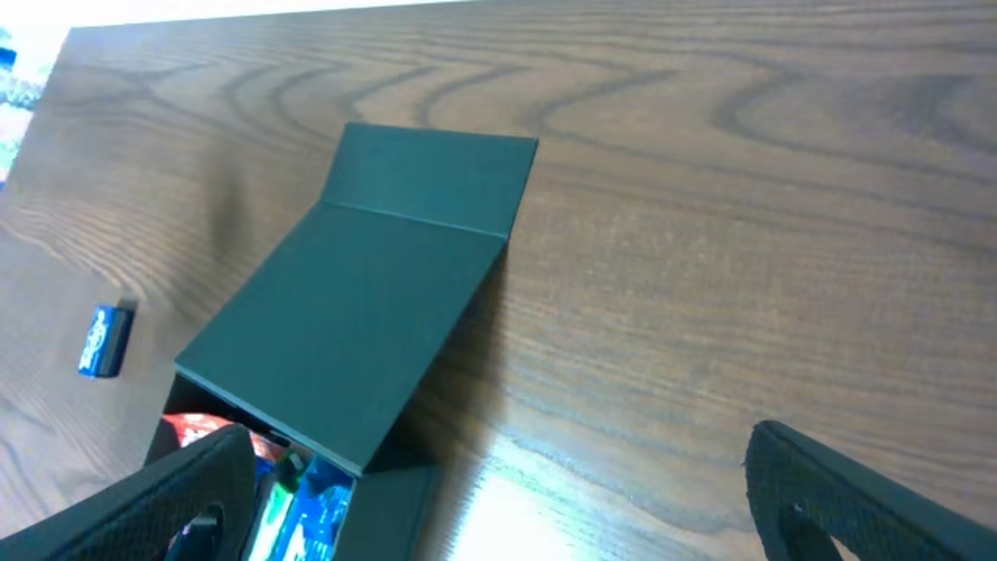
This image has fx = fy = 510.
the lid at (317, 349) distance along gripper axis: 8.8 in
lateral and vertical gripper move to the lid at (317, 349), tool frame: Left: 4.9 in, down: 4.7 in
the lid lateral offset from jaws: Left: 4.9 in
